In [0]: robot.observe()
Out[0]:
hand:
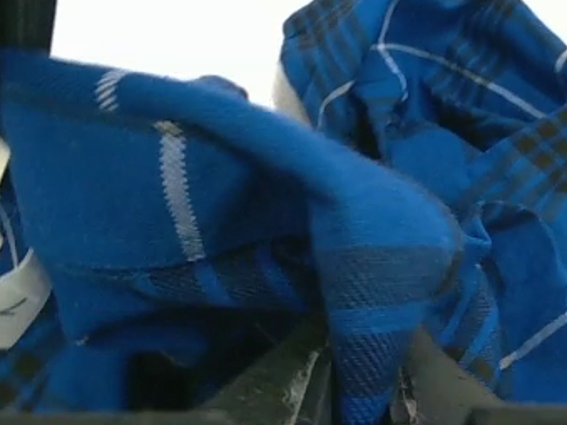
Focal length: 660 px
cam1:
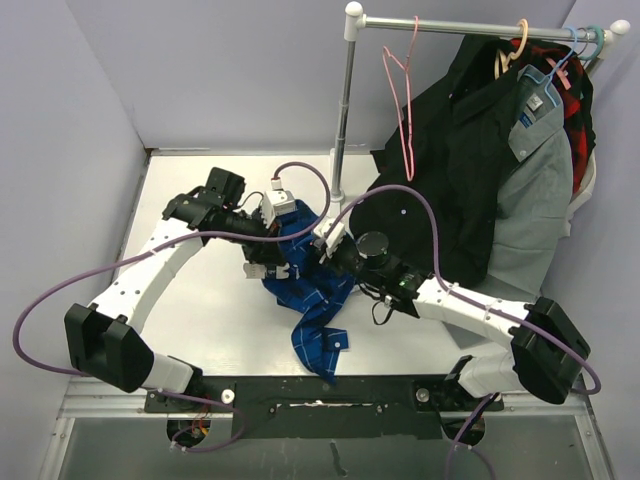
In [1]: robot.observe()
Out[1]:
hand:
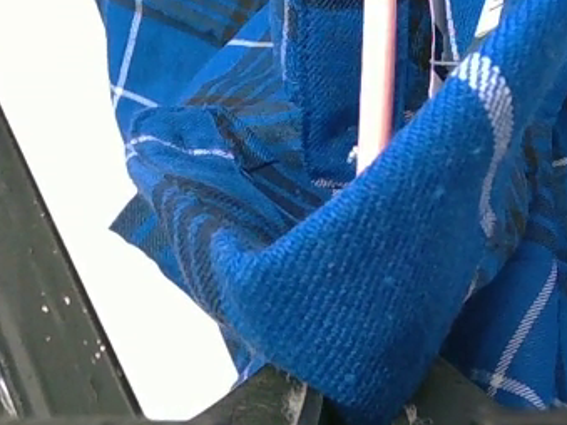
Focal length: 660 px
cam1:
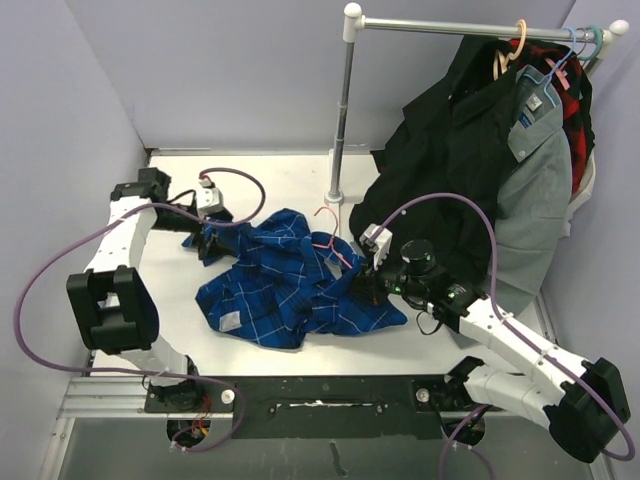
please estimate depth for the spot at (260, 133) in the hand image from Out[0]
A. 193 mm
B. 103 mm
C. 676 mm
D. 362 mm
B
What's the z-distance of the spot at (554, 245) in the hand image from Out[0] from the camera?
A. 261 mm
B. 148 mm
A
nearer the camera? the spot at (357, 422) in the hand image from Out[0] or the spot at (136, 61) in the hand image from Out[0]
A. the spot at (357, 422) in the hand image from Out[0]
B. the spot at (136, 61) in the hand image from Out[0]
A
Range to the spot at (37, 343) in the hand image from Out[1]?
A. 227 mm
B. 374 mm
B
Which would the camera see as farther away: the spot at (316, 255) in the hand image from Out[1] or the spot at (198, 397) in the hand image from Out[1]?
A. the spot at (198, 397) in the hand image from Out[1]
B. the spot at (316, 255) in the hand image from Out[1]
A
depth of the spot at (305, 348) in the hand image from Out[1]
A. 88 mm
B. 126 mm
A
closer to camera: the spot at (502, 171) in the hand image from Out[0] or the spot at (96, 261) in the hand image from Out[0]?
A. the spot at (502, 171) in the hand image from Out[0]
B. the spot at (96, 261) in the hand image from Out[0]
B
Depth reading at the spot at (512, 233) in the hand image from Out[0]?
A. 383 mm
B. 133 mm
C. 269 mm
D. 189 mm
C
